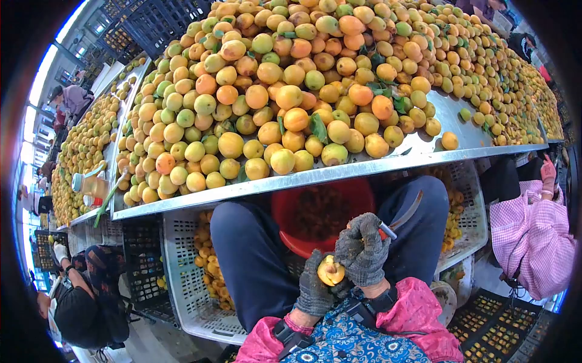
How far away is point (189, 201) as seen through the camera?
1.170 feet

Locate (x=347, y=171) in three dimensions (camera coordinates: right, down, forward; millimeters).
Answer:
(91, -40, 332)

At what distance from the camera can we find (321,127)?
0.333 m

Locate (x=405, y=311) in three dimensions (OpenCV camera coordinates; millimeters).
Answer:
(180, 199, 228)

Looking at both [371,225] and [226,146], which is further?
[226,146]

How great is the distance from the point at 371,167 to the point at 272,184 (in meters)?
0.186

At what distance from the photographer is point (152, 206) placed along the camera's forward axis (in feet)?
1.252

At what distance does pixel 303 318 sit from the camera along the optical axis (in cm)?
28.5

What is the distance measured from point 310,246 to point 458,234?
65.2 cm

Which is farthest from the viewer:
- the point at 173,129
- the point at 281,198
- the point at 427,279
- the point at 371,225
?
the point at 281,198

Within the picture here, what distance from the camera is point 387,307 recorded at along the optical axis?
0.247m

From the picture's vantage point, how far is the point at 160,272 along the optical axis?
2.565 ft

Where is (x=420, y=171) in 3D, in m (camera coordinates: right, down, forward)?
(0.474, -0.084, 0.612)

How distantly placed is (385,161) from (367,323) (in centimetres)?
31.5

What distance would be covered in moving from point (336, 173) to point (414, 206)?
0.513ft

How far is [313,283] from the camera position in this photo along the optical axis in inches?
11.55

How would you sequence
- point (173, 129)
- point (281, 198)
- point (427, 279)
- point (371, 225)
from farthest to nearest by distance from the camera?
point (281, 198)
point (173, 129)
point (427, 279)
point (371, 225)

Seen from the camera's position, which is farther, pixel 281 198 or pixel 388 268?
pixel 281 198

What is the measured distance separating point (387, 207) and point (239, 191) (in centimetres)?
32.0

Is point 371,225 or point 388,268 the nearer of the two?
point 371,225

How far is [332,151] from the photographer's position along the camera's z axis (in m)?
0.349

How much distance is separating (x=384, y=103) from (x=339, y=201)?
49.5 centimetres

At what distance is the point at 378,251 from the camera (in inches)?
9.37
